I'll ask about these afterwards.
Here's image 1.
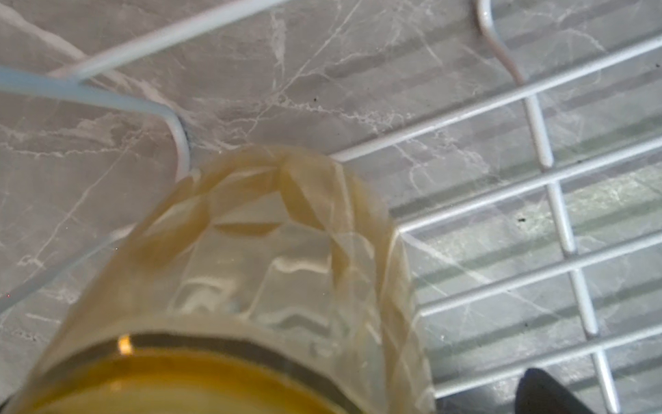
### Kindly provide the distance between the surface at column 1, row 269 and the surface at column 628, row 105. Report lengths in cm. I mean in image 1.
Roughly 23.1 cm.

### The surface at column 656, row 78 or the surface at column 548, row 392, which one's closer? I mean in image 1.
The surface at column 548, row 392.

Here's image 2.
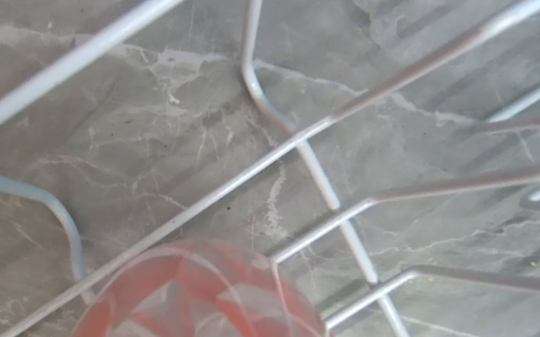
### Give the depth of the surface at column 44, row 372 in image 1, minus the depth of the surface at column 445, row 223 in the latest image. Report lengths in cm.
-10.6 cm.

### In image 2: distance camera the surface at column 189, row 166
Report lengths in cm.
Roughly 15.8 cm.

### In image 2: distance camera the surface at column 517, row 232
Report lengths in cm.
Roughly 17.6 cm.

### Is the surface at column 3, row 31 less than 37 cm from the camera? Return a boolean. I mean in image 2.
True

